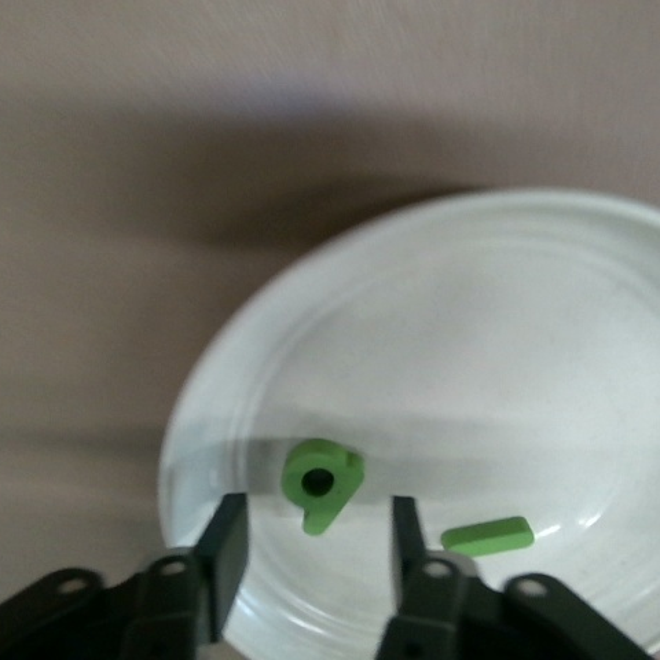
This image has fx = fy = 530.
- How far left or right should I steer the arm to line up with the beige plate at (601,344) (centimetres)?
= 8.7 to the right
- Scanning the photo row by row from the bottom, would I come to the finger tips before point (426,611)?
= no
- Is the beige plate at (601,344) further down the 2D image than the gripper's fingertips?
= no
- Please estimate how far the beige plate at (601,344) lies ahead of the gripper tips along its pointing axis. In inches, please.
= 0.3
